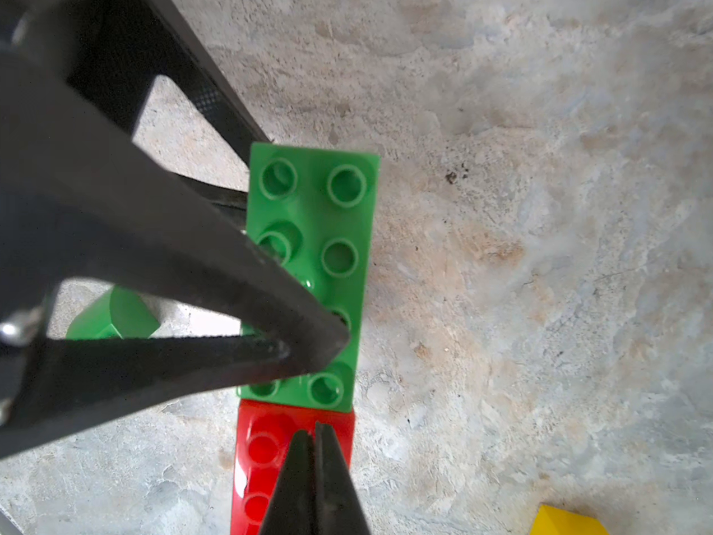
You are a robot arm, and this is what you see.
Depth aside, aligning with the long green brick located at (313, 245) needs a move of 0.00 metres to the right and 0.04 metres up.
